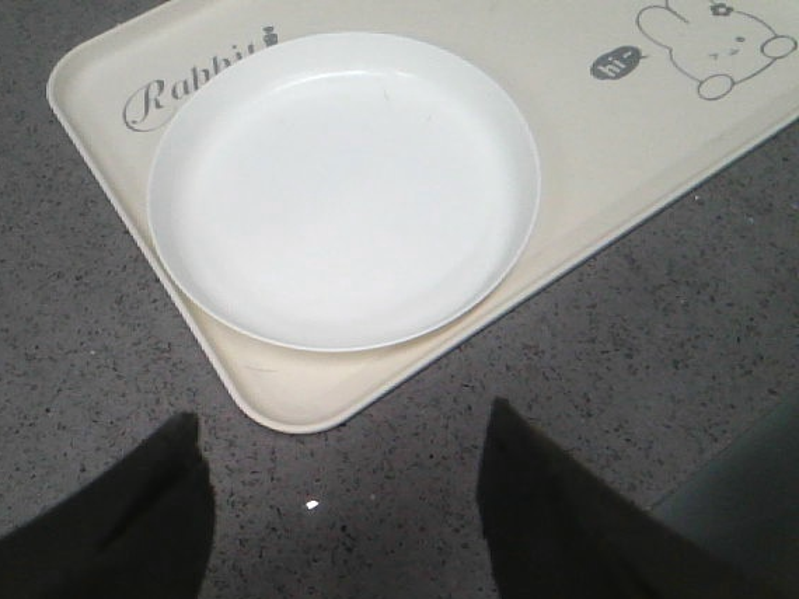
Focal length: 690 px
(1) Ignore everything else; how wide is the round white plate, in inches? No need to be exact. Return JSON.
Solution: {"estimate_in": 7}
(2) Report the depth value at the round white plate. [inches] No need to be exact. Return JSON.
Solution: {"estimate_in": 13}
